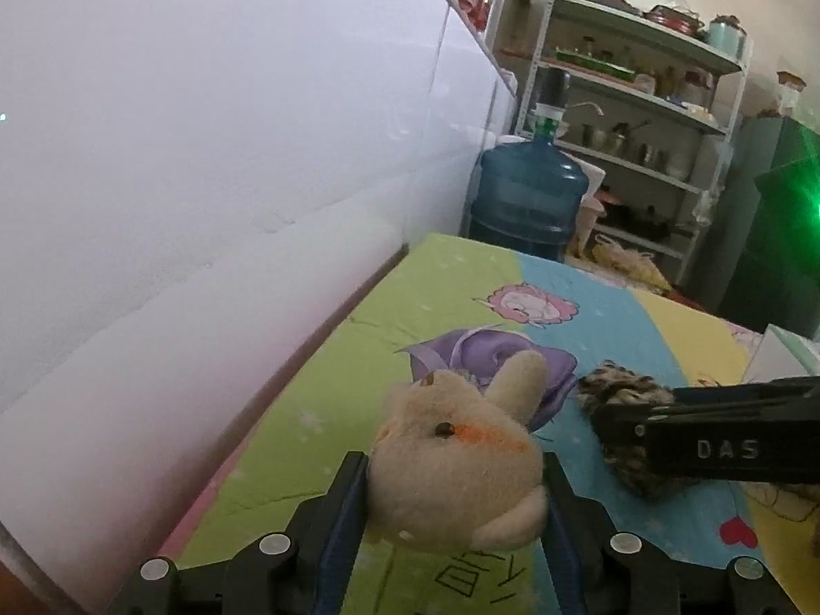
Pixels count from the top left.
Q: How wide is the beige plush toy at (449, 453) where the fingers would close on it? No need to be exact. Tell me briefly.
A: Somewhere near 44 millimeters.
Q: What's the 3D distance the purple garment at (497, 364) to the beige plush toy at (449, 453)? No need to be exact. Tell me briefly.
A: The distance is about 45 millimeters.
